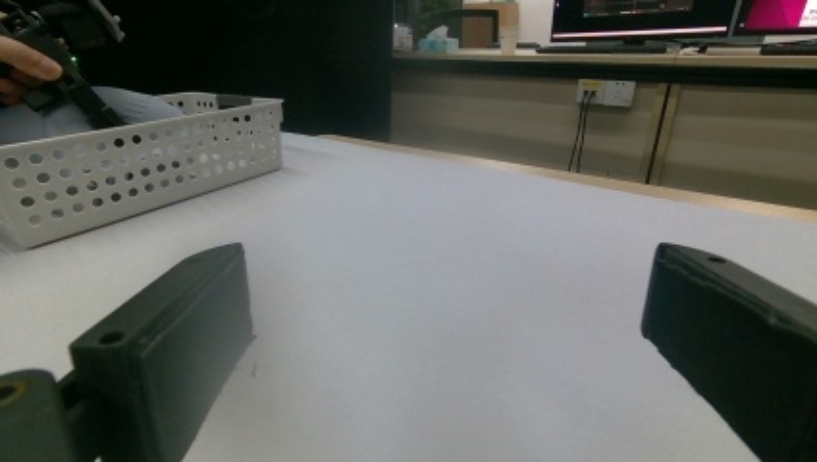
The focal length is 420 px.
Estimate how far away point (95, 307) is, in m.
0.264
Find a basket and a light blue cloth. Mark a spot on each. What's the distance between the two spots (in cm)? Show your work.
Basket: at (89, 178), depth: about 35.7 cm
Light blue cloth: at (26, 126), depth: about 38.1 cm
Offset across the image: about 9.1 cm
Depth offset = 38.1 - 35.7 = 2.4 cm
Total distance = sqrt(offset across the image^2 + depth offset^2) = sqrt(9.1^2 + 2.4^2) = 9.4 cm
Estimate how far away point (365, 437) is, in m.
0.174
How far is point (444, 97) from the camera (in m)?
1.661
